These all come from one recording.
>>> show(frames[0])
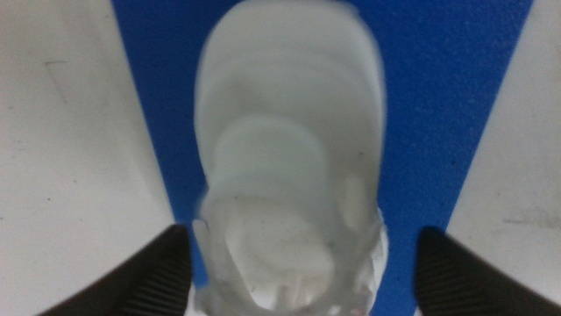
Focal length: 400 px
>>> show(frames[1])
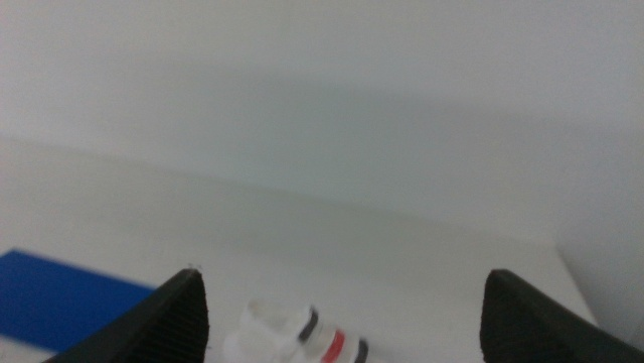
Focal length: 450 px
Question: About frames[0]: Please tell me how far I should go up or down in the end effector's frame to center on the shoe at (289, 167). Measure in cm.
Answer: 2.2cm up

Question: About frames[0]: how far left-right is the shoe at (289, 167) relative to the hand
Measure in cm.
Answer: 0.4cm to the left

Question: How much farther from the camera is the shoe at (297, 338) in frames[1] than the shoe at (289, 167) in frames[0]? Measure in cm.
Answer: 22.6cm

